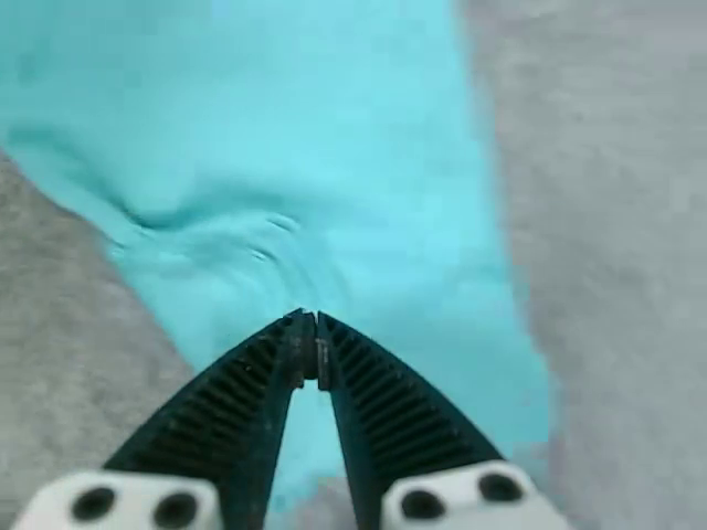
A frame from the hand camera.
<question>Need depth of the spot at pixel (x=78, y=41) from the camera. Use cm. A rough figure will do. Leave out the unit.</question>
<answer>16</answer>
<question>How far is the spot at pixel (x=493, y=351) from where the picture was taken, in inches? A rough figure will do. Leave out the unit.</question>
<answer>9</answer>
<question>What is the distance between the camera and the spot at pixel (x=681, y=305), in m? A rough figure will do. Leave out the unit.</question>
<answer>0.22</answer>
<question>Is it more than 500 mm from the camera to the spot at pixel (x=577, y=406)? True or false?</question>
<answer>false</answer>
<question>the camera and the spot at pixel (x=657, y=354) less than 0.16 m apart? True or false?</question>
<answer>false</answer>
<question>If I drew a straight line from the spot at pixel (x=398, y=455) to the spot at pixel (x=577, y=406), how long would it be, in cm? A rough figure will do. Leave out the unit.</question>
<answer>18</answer>
